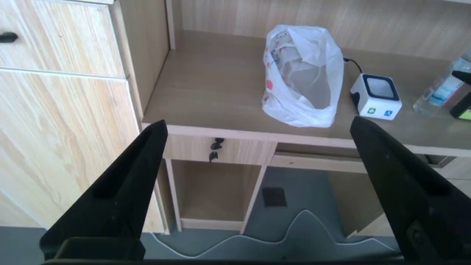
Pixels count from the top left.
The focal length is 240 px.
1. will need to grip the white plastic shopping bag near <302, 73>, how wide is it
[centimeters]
18.5 centimeters.
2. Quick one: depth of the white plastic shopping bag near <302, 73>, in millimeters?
646 millimeters.
